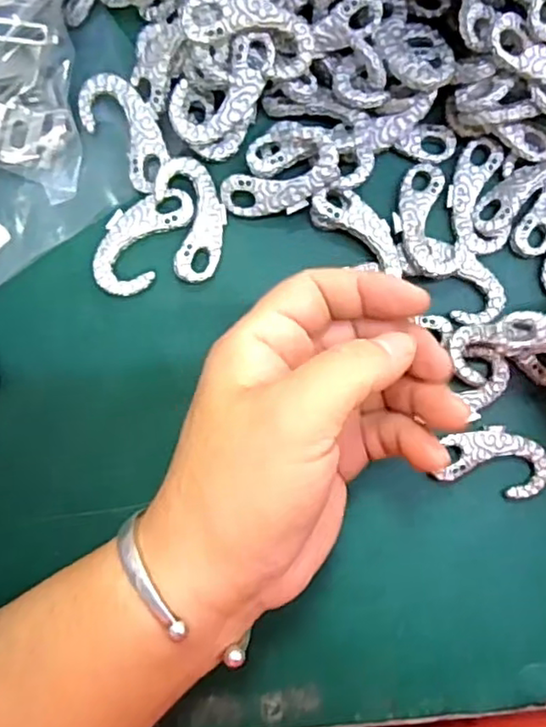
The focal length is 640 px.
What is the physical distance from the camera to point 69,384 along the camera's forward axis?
0.268 metres

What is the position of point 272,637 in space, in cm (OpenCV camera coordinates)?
(0.0, 10.8, 25.8)

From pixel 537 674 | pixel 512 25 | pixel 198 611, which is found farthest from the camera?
pixel 537 674

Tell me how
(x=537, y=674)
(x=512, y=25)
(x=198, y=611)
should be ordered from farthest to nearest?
(x=537, y=674)
(x=512, y=25)
(x=198, y=611)

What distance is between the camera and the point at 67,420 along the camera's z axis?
10.64 inches

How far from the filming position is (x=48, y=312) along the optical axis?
0.874ft

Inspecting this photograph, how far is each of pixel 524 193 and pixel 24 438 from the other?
22.9cm

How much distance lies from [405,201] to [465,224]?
0.028 metres

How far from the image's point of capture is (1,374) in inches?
10.44

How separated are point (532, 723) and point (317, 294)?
25.8 centimetres

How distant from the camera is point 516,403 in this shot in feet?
0.851

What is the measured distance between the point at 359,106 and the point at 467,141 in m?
0.051

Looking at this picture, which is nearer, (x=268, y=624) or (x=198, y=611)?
(x=198, y=611)

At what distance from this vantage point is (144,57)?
0.841ft

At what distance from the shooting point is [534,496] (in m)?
0.259

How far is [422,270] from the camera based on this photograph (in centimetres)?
25.4

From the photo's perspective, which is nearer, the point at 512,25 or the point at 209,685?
the point at 512,25

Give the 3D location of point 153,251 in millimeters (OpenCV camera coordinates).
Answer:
(-48, -46, 266)

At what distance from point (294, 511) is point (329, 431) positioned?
0.025 metres

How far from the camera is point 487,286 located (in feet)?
0.857

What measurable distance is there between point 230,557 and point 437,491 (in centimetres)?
10.9

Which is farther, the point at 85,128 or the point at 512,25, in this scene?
the point at 85,128

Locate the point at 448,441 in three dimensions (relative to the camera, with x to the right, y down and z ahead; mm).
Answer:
(72, 32, 259)
